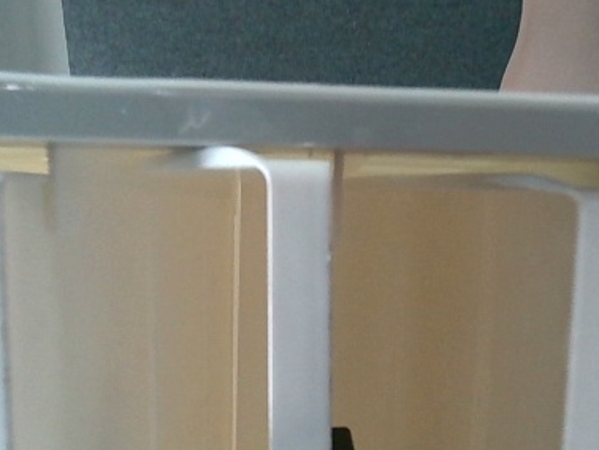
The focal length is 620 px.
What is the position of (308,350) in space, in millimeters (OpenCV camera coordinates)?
(2, 25, 122)

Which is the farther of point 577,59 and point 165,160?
point 577,59

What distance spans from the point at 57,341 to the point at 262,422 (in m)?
0.193

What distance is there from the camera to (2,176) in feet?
0.426

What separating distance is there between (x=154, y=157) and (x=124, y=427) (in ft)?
0.334

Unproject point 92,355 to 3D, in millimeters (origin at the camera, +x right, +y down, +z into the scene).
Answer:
(-58, 37, 175)

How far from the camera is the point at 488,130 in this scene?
123 millimetres

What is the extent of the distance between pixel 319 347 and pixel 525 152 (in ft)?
0.190

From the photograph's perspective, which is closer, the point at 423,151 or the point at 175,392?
the point at 423,151

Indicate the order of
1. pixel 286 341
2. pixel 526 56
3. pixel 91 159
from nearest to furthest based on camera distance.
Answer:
pixel 286 341 < pixel 91 159 < pixel 526 56

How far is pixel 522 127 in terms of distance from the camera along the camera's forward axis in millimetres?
123

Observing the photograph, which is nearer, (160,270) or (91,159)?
(91,159)

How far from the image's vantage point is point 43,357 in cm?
14.5

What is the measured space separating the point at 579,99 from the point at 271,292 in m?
0.074

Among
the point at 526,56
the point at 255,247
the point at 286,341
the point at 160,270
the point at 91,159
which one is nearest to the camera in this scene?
the point at 286,341

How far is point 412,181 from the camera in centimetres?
17.7

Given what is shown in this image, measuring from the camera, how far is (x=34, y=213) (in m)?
0.139

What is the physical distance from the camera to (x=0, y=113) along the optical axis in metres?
0.126

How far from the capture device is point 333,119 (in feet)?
0.405

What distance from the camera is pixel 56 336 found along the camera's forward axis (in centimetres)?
15.2

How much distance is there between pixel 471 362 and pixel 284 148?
18.5 centimetres

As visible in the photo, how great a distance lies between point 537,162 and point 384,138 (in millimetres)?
36

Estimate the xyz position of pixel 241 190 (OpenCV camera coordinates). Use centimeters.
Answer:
(-2.9, -1.7, 31.5)
